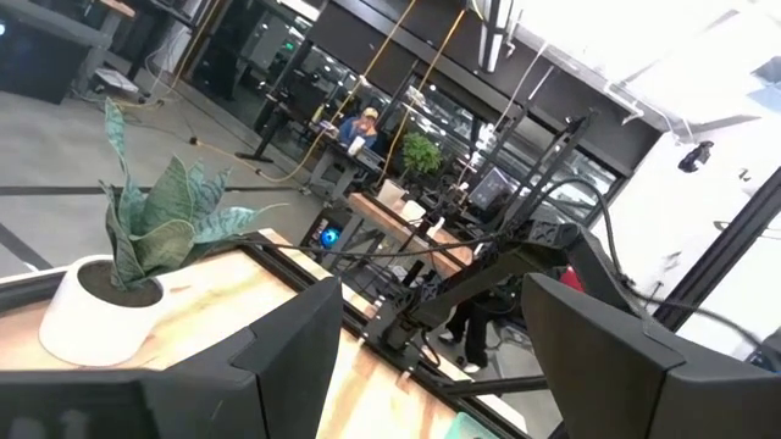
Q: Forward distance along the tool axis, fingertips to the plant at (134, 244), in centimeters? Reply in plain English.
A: 24.5 cm ahead.
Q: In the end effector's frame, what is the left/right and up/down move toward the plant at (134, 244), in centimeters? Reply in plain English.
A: Shift 25.8 cm to the left and 9.1 cm down.
